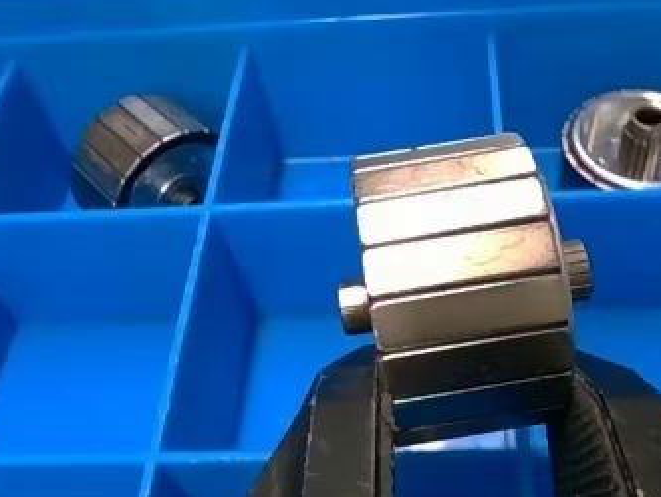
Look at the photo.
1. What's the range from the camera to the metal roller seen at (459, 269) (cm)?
8.6
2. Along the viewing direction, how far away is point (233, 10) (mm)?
159
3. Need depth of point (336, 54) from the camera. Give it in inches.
6.4
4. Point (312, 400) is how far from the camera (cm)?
8.2
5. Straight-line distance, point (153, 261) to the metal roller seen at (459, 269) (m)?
0.082
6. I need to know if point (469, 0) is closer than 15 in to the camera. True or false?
true
